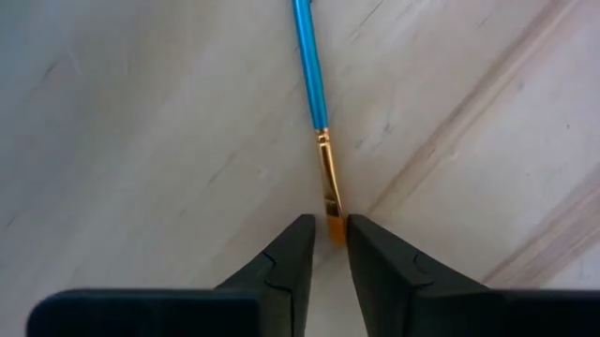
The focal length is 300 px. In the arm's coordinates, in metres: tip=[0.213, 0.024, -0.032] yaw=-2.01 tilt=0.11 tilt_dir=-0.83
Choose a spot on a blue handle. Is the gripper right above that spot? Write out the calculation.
Blue handle: pixel (305, 28)
Going straight down, the gripper lands at: (330, 224)
Gap right in the image: about -0.010 m
Gap up in the image: about 0.063 m
Image right, in the arm's axes = (cos(yaw), sin(yaw)) = (cos(-2.01), sin(-2.01)) = (-0.425, -0.905)
Image up, in the arm's axes = (-sin(yaw), cos(yaw)) = (0.905, -0.425)
Move = gap right * image right + gap up * image up = -0.010 * (-0.425, -0.905) + 0.063 * (0.905, -0.425) = (0.061, -0.018) m
Goal = tip + move = (0.213, 0.024) + (0.061, -0.018) = (0.274, 0.006) m
Length of the move = sqrt(0.061^2 + (-0.018)^2) = 0.064 m
Lined up (within 0.02 m)? 0.064 >= 0.02, so no
